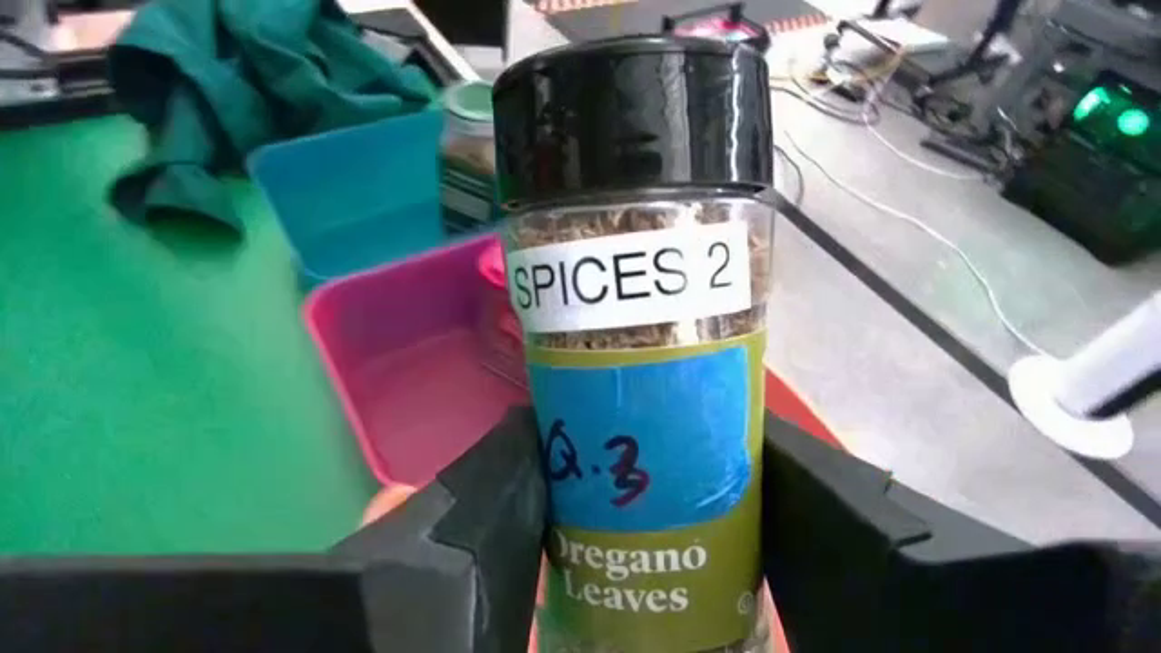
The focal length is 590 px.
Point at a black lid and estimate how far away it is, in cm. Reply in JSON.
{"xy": [630, 111], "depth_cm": 7.6}
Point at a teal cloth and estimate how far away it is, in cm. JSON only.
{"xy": [240, 73], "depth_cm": 42.9}
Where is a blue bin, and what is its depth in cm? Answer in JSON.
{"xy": [349, 180], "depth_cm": 40.5}
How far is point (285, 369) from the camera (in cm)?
34.2
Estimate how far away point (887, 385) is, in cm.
155.1
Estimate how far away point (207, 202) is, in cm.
38.1
